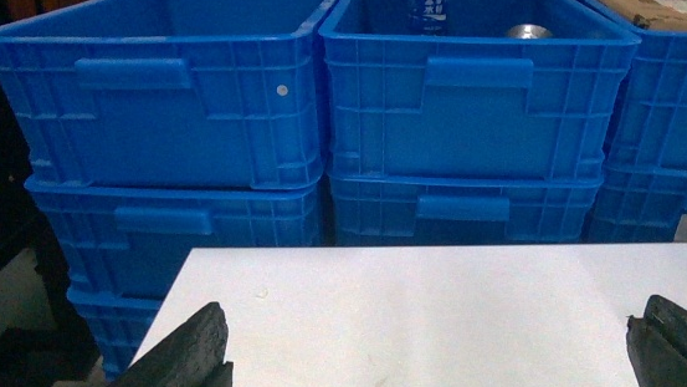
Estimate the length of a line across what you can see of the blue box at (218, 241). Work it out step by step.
Physical size ≈ 29.9 cm
Edge pixels: (57, 237), (319, 244)
Size in pixels = √((319 - 57)² + (244 - 237)²) = 262 px
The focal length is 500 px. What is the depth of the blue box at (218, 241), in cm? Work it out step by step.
Distance from the camera = focal length × physical size / size in pixels = 500 × 29.9 / 262 = 57.1 cm
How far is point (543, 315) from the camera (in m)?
0.456
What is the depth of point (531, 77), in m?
0.487
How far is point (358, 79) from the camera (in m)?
0.503
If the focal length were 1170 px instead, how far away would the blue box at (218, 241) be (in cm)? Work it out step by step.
Distance from the camera = focal length × physical size / size in pixels = 1170 × 29.9 / 262 = 133.5 cm
